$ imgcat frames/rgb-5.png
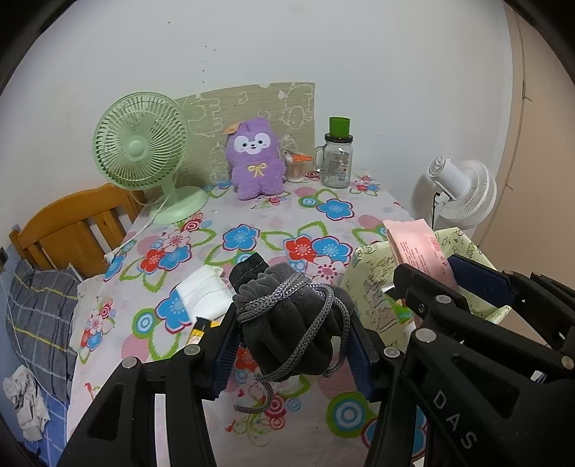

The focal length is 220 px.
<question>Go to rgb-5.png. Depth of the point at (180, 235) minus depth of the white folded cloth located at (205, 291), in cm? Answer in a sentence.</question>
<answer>The point at (180, 235) sits deeper in the scene than the white folded cloth located at (205, 291), by 14.7 centimeters.</answer>
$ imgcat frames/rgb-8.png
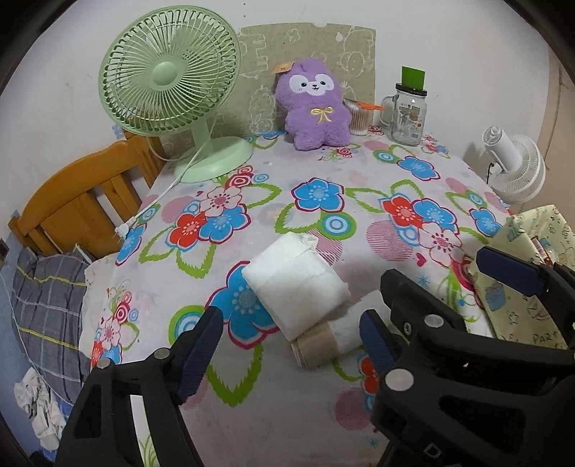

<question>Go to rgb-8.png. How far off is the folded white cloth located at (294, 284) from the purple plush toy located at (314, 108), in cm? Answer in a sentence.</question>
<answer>As the crow flies, the purple plush toy located at (314, 108) to the folded white cloth located at (294, 284) is 34.1 centimeters.</answer>
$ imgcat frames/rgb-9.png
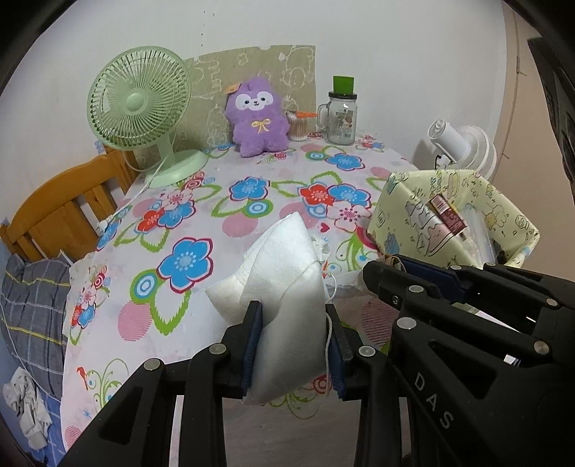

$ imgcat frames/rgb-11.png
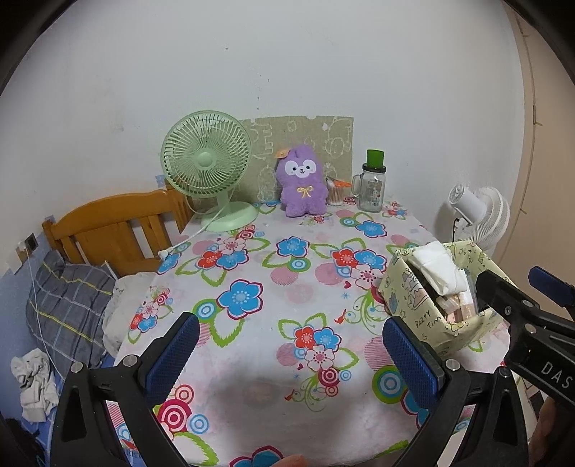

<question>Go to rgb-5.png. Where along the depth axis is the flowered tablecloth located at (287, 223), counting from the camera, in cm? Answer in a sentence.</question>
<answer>Along the camera's viewing axis, the flowered tablecloth located at (287, 223) is 45.3 centimeters out.</answer>
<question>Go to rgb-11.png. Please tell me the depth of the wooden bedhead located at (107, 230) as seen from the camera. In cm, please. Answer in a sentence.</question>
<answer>In camera coordinates, the wooden bedhead located at (107, 230) has a depth of 68.1 centimeters.</answer>
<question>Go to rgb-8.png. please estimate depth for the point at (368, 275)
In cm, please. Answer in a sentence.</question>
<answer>The camera sees the point at (368, 275) at a depth of 21.6 centimeters.</answer>
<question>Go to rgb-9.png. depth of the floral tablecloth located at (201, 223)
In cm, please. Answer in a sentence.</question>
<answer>In camera coordinates, the floral tablecloth located at (201, 223) has a depth of 32.3 centimeters.</answer>
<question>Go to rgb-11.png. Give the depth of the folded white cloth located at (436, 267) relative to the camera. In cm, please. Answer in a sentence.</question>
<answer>The image puts the folded white cloth located at (436, 267) at a depth of 25.2 centimeters.</answer>
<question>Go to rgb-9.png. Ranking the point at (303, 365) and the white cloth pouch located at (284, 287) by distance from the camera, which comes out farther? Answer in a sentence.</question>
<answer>In terms of distance to the camera, between the point at (303, 365) and the white cloth pouch located at (284, 287) the larger belongs to the white cloth pouch located at (284, 287).</answer>
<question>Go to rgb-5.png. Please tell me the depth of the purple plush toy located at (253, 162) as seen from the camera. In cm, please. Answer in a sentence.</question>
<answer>The depth at the purple plush toy located at (253, 162) is 49.6 centimeters.</answer>
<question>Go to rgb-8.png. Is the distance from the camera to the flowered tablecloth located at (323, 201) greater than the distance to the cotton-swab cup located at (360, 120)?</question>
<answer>nope</answer>
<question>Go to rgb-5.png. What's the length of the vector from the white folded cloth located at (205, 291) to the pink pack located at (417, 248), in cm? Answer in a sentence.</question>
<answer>Between the white folded cloth located at (205, 291) and the pink pack located at (417, 248), the distance is 27.1 centimeters.</answer>
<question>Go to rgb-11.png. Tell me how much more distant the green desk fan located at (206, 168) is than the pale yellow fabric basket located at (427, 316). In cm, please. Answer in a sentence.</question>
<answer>Compared with the pale yellow fabric basket located at (427, 316), the green desk fan located at (206, 168) is farther from the lens by 22.4 centimeters.</answer>
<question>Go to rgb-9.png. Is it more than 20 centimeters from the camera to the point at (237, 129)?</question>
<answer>yep</answer>
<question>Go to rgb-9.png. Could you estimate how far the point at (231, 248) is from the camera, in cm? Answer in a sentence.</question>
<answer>The camera is separated from the point at (231, 248) by 28.3 centimeters.</answer>
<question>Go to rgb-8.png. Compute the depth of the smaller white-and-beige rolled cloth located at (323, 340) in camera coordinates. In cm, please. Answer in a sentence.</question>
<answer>From where the picture was taken, the smaller white-and-beige rolled cloth located at (323, 340) is about 16.6 centimeters away.</answer>
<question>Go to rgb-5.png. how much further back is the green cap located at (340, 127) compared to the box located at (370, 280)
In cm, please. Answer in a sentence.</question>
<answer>The difference in camera distance, the green cap located at (340, 127) minus the box located at (370, 280), is 25.4 centimeters.</answer>
